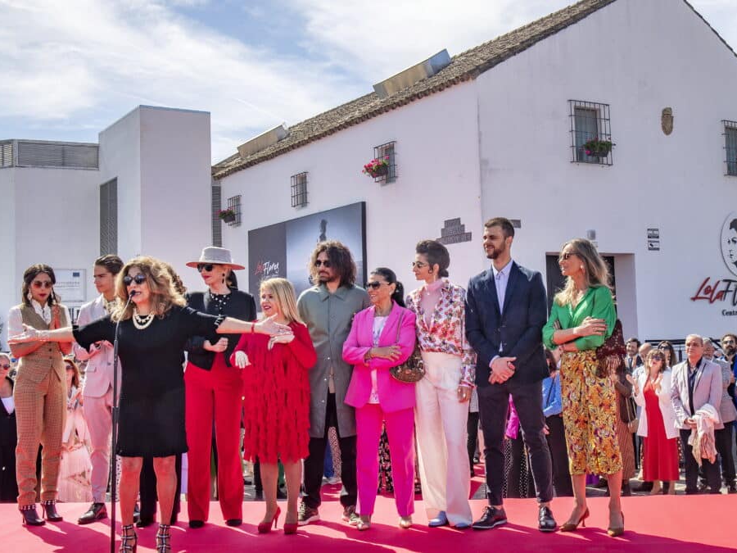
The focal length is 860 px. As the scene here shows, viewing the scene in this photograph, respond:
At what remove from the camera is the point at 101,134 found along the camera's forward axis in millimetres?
23205

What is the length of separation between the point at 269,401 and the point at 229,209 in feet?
54.9

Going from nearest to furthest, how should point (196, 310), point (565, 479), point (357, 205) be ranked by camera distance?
point (196, 310)
point (565, 479)
point (357, 205)

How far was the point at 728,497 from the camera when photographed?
6695mm

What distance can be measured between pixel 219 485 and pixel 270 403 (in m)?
0.74

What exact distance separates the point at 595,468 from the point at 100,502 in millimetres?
3473

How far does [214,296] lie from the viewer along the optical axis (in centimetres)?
605

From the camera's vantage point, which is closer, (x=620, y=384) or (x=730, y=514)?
(x=730, y=514)

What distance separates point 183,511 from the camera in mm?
6776

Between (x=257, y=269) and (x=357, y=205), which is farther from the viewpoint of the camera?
(x=257, y=269)

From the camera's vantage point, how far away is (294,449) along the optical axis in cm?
558

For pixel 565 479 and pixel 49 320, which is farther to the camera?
pixel 565 479

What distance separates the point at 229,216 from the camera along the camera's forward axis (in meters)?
21.9

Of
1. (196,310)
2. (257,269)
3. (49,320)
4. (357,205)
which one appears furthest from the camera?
(257,269)

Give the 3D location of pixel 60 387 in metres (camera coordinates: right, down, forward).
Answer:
(-2.21, 0.79, 6.23)

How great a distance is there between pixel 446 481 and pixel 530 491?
2.64 m

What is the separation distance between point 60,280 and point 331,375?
724 inches

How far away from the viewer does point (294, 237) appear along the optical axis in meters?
19.0

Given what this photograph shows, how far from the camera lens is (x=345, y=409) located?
19.2ft

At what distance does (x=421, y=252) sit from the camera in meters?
5.73

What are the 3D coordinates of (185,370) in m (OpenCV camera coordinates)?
(-1.26, 0.65, 5.97)

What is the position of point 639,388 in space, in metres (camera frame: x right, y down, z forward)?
(3.00, 1.25, 9.44)

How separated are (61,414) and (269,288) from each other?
1.88 metres
